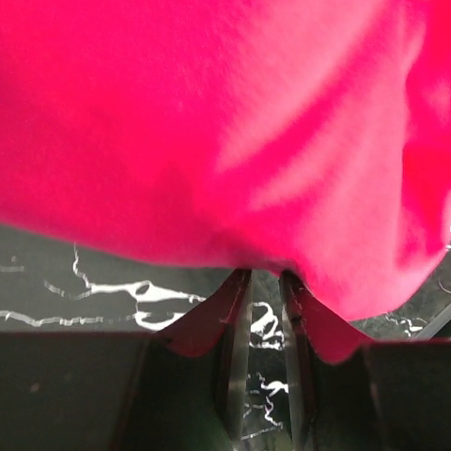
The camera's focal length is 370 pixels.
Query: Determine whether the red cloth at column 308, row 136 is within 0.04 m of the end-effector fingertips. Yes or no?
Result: No
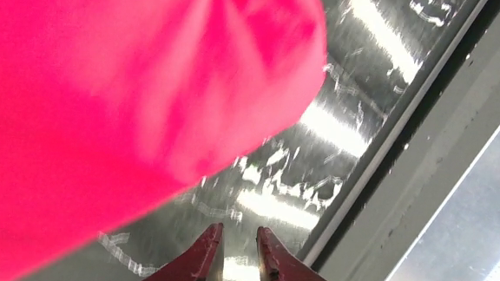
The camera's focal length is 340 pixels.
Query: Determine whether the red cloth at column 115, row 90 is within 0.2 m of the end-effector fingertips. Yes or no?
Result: Yes
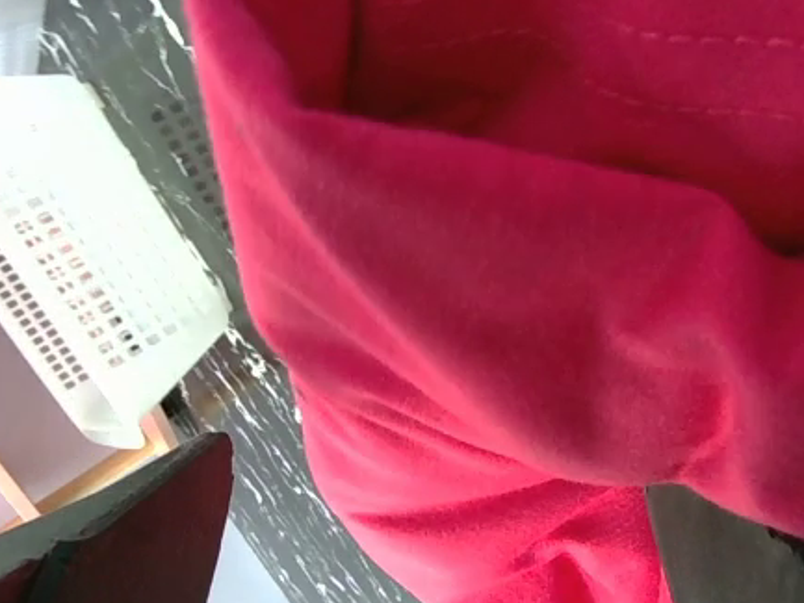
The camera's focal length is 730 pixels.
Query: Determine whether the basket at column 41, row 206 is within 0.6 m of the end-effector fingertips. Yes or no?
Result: Yes
